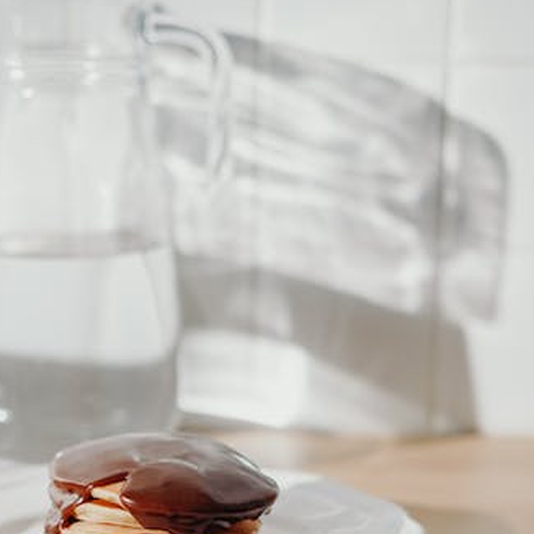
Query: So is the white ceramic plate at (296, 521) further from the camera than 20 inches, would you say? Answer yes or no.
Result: yes
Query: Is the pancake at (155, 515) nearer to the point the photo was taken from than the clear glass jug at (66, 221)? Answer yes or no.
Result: yes
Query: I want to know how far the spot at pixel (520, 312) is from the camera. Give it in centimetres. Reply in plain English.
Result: From where the picture was taken, the spot at pixel (520, 312) is about 135.4 centimetres away.
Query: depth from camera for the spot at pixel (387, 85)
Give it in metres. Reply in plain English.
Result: The distance from the camera to the spot at pixel (387, 85) is 1.314 metres.
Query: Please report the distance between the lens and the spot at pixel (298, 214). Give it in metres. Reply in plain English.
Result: The camera is separated from the spot at pixel (298, 214) by 1.334 metres.
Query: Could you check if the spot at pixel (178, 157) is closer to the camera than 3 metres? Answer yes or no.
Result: yes
